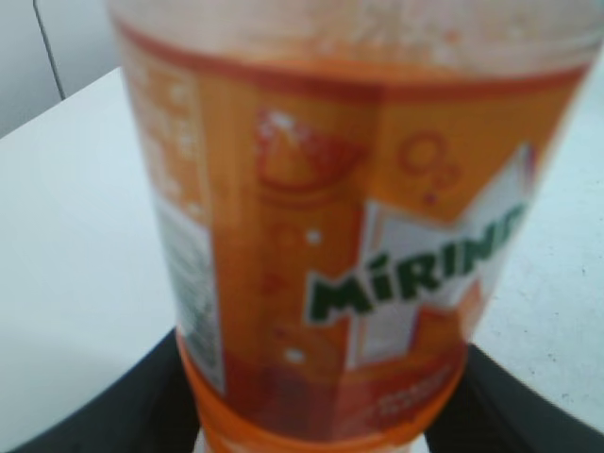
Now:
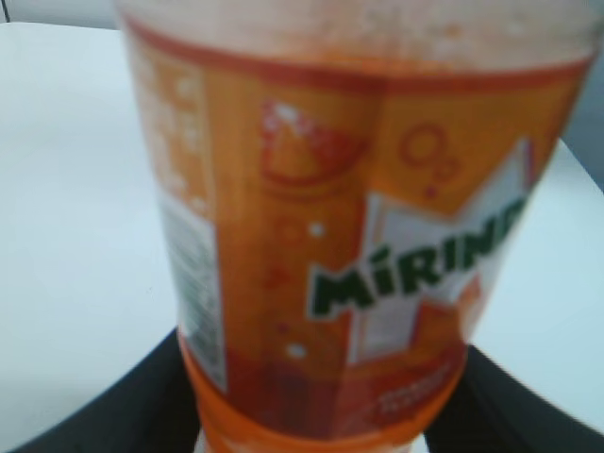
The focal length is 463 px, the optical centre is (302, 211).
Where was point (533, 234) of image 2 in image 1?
out of view
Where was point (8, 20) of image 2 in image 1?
out of view
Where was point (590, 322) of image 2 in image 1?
out of view
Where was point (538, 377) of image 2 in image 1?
out of view
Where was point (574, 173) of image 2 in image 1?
out of view
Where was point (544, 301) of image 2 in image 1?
out of view
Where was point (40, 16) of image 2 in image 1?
out of view
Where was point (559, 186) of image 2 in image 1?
out of view
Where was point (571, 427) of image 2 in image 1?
on the gripper
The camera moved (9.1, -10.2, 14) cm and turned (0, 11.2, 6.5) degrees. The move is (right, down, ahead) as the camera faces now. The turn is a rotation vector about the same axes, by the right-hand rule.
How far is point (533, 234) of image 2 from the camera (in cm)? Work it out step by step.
In image 1: out of view, so can't triangulate
Depth: about 27.9 cm
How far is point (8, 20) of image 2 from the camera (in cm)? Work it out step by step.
In image 1: out of view, so can't triangulate
Depth: about 47.1 cm
